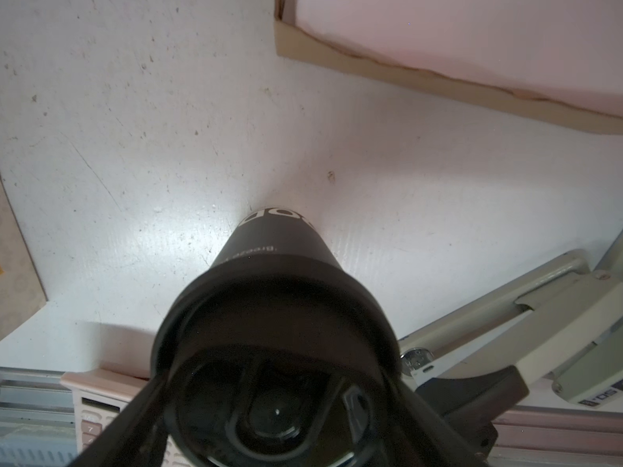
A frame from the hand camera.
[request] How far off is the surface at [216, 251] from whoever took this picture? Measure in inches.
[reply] ~8in
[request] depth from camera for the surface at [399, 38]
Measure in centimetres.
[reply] ~12cm
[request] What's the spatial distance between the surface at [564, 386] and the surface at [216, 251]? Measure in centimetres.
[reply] ~28cm
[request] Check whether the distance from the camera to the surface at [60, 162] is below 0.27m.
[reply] yep
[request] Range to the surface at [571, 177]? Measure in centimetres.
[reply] ~20cm
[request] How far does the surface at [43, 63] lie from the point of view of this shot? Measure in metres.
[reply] ~0.14m
